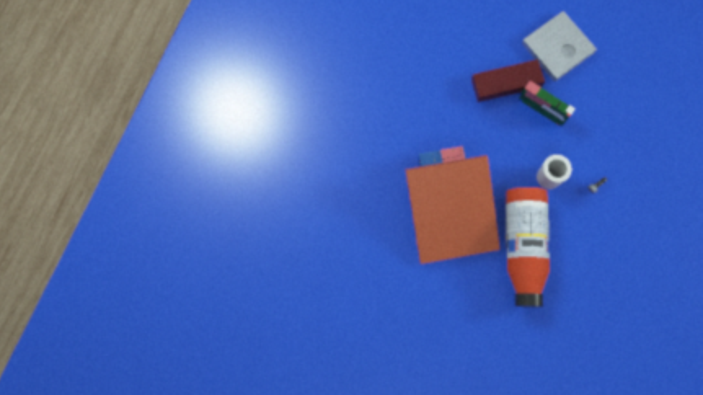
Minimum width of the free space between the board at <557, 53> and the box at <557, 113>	32 millimetres
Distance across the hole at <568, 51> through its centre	18 millimetres
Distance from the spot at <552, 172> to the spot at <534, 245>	104 millimetres
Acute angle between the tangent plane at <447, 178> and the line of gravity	62°
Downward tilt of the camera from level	78°
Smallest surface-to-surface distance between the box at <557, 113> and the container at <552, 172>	47 millimetres
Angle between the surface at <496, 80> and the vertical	90°
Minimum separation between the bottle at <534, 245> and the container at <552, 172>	9 millimetres
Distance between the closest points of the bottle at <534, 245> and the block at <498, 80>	114 millimetres
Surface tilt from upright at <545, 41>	90°
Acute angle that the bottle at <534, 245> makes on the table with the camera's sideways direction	88°
